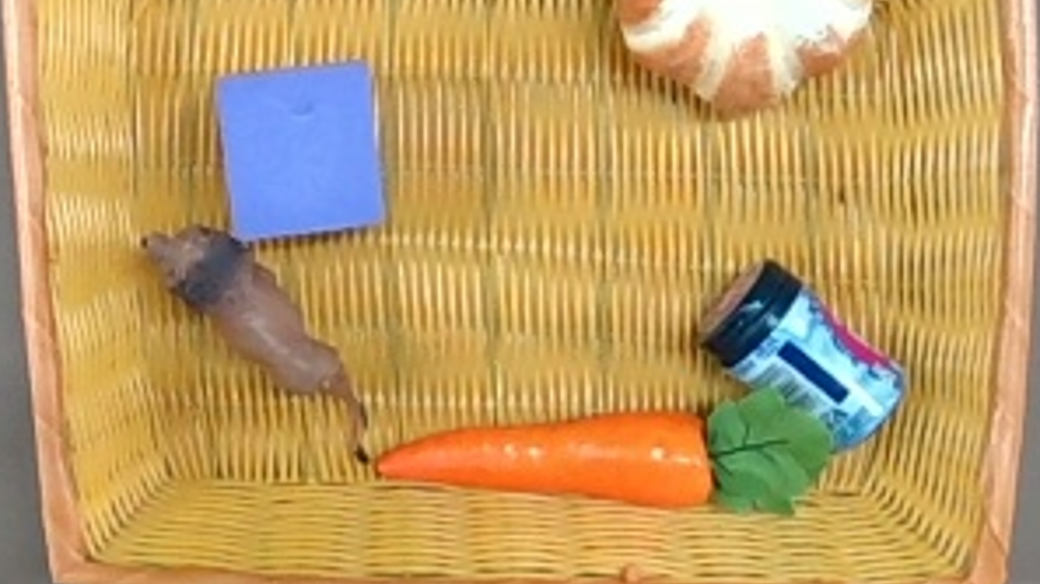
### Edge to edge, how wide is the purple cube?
2.3 inches

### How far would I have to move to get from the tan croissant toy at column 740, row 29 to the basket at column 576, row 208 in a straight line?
4.2 inches

